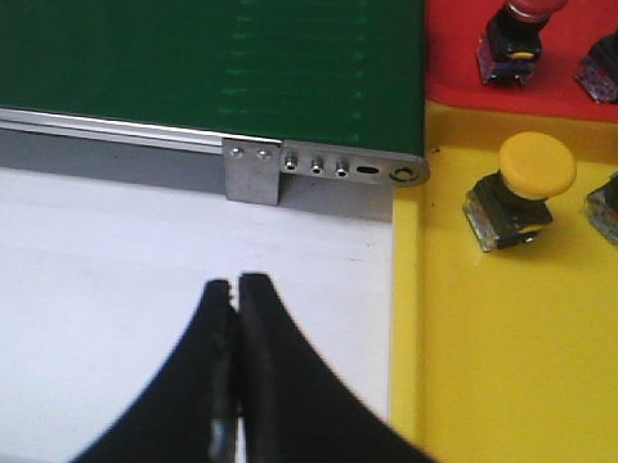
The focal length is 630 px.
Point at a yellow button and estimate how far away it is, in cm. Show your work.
Location: (537, 165)
Edge pixels: (500, 165), (574, 165)
Size in pixels = 574 − 500 = 74 px
Physical size ≈ 3.6 cm
Depth = focal length × physical size ÷ size in pixels = 630 × 3.6 ÷ 74 = 30.6 cm
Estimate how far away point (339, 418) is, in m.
0.07
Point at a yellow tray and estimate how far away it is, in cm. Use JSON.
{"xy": [520, 367], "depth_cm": 34.1}
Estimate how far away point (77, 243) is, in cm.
39.4
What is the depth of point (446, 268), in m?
0.37
